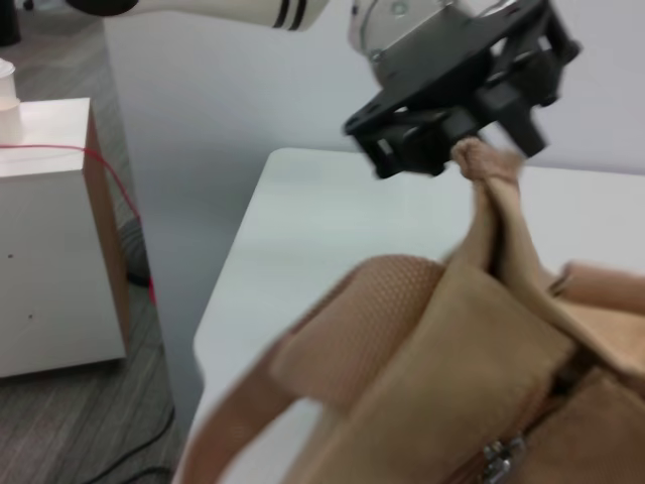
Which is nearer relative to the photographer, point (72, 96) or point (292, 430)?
point (292, 430)

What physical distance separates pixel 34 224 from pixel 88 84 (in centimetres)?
204.7

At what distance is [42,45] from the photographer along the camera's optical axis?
136.59 inches

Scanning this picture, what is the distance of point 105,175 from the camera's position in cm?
152.1

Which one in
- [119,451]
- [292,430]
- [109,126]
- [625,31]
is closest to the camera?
[292,430]

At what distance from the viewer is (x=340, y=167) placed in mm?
802

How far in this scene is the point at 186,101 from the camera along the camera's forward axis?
823 millimetres

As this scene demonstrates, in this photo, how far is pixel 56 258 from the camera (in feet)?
4.27

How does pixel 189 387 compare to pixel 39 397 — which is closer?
pixel 189 387

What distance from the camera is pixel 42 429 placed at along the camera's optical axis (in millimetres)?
1393

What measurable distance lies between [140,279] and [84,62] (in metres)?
1.98

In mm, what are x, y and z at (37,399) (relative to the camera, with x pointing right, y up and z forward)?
(-690, -370, 1459)

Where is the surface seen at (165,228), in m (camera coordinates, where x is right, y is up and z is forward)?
(-0.252, 0.023, 0.944)

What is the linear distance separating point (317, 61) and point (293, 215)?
0.21m

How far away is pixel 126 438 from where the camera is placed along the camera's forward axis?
1.38 meters

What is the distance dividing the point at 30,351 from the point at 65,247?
12.37 inches

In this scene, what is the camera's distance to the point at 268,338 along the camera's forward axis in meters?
0.54

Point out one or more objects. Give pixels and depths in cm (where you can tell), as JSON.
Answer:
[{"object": "white cabinet", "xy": [45, 243], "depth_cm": 127.3}, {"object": "red cable", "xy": [124, 193]}]
